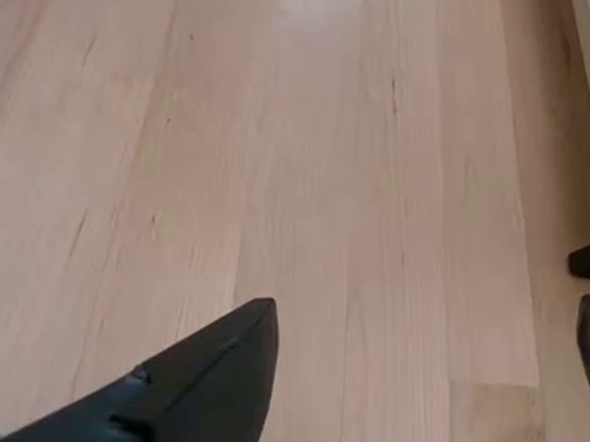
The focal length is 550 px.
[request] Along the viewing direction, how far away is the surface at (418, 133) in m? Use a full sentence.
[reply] Seen from the camera, the surface at (418, 133) lies at a depth of 0.274 m.
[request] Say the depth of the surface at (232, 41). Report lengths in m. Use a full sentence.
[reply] The estimated depth of the surface at (232, 41) from the camera is 0.268 m.
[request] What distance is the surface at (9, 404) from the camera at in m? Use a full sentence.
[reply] From the lens, the surface at (9, 404) is about 0.184 m away.
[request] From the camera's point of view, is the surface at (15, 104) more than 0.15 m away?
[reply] Yes
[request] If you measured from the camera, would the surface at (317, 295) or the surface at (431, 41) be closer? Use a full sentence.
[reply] Looking at the surface at (317, 295) and the surface at (431, 41), what sits nearer the lens is the surface at (317, 295).
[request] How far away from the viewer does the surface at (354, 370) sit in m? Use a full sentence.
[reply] The surface at (354, 370) lies at roughly 0.214 m from the camera.
